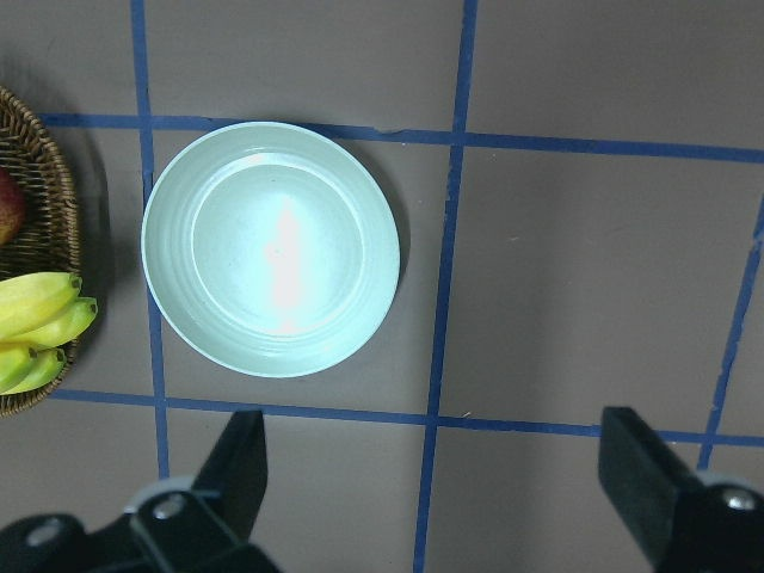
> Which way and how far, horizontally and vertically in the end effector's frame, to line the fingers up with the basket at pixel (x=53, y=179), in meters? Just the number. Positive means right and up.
(-0.274, 0.062)
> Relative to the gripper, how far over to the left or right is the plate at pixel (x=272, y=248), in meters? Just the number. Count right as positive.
-0.112
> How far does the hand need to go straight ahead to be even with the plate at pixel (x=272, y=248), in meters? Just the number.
0.286
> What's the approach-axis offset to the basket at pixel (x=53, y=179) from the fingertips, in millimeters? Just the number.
275
